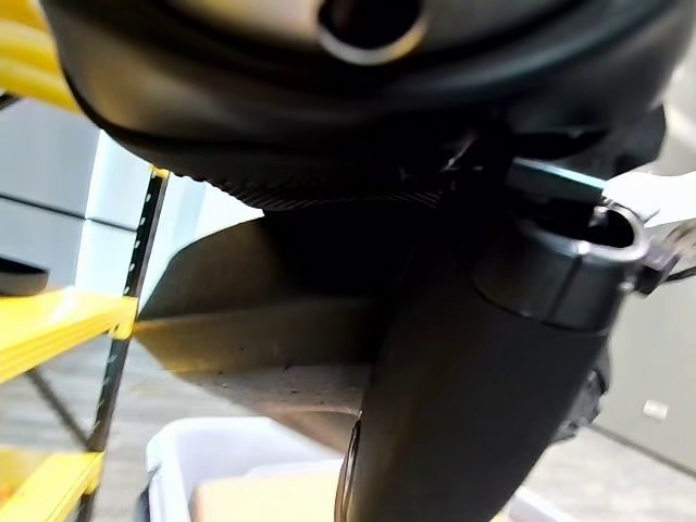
Distance of point (534,415) from the lens?
a: 2.4 inches b: 1.6 inches c: 3.5 inches
a
Point (334,408) and point (498,476): distance?
a: 1.0 inches b: 0.5 inches c: 2.0 inches
c
How far is it from point (365,444) over to point (356,430)?
0.6 inches
How far does the camera sit from point (365,444)?
a: 9.5 inches b: 3.0 inches c: 5.4 inches
b
distance camera point (356,430)
a: 15.9 inches b: 3.6 inches c: 7.5 inches
b
